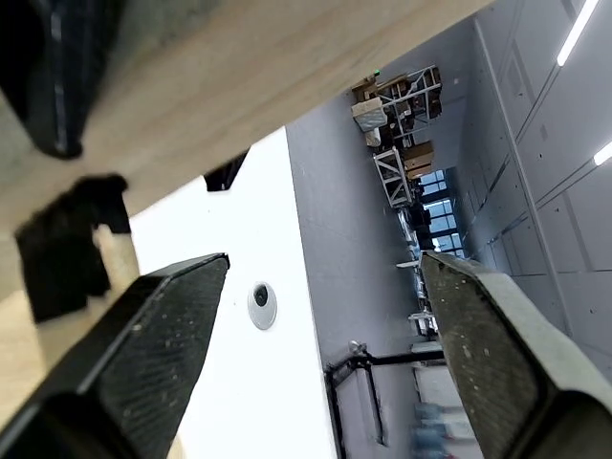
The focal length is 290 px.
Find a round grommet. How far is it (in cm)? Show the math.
Position in the image: (262, 298)
Endpoints: (262, 282), (262, 329)
Size in the image = 329 - 282 = 47 px
True size ≈ 5.2 cm
Depth = focal length × true size / size in the image = 290 × 5.2 / 47 = 32.1 cm
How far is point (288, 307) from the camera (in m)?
0.369
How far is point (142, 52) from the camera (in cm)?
6.2
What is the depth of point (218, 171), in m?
0.110
